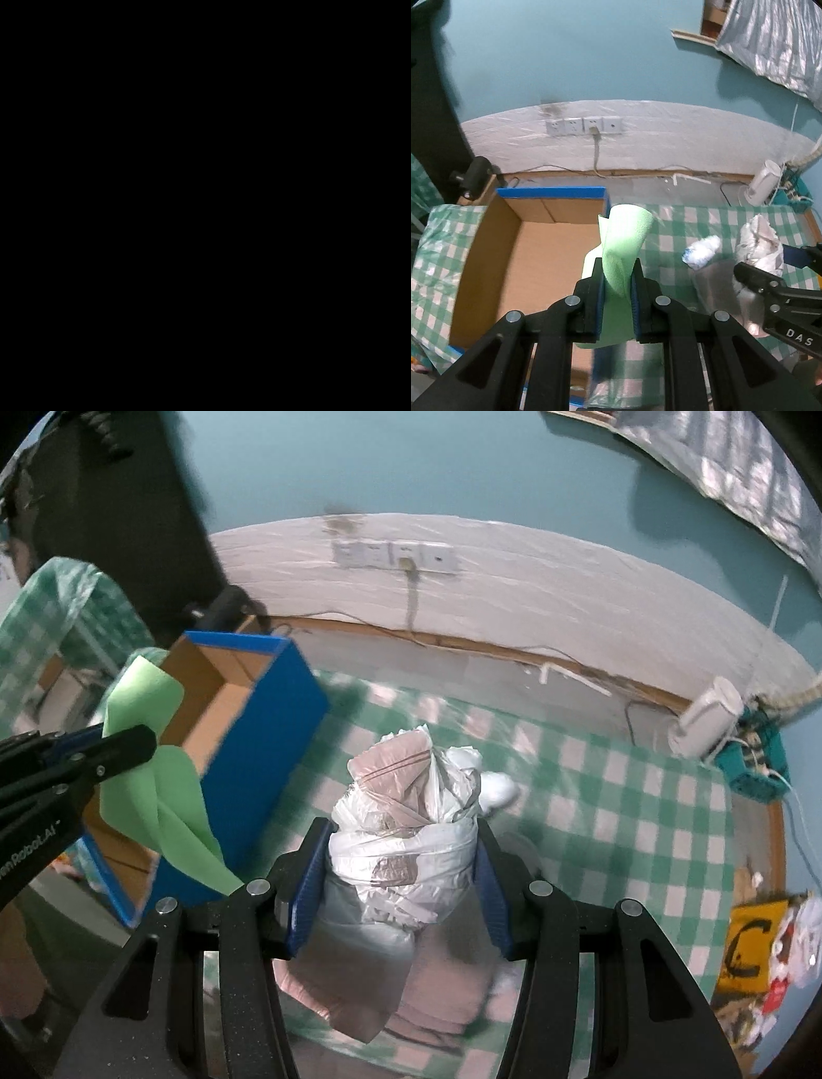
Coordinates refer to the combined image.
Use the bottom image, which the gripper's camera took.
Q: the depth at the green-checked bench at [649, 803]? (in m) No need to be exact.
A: 0.30 m
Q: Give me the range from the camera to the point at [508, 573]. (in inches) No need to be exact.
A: 27 in
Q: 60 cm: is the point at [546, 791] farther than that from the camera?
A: Nope
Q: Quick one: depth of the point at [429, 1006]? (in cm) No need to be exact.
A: 17 cm
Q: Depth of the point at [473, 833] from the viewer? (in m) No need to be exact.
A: 0.10 m
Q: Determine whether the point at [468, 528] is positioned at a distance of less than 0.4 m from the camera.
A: Nope
